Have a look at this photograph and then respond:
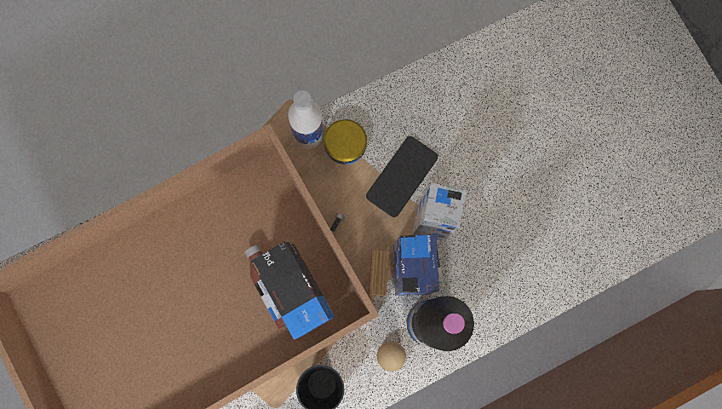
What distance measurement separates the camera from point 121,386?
1.34 metres

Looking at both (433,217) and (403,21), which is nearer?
(433,217)

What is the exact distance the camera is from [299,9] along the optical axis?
2.13m

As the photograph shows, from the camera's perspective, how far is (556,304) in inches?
54.83

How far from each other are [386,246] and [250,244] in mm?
265

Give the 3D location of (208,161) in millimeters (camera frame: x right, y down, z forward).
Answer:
(-277, -78, 1296)

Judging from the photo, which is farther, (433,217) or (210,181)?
(210,181)

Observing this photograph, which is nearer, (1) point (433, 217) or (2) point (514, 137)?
(1) point (433, 217)

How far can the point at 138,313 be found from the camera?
1364 mm

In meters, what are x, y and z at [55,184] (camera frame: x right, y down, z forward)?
(-0.863, -0.057, 2.026)

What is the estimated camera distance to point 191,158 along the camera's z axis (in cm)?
204.9

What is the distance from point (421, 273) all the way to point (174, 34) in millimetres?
1256

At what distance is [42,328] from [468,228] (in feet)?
2.74

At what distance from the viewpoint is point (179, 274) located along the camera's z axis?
1378 millimetres

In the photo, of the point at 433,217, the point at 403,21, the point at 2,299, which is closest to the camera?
the point at 433,217

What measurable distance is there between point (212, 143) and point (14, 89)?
593 millimetres

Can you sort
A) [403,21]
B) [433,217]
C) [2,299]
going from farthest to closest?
1. [403,21]
2. [2,299]
3. [433,217]

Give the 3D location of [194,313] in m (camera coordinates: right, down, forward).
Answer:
(-0.318, 0.207, 1.367)

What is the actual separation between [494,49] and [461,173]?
27.0 centimetres

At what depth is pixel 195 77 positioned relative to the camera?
2.09 m

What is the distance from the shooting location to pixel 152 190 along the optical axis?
128.5 centimetres

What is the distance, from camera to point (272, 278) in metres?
1.24

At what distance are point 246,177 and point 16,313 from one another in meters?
0.50
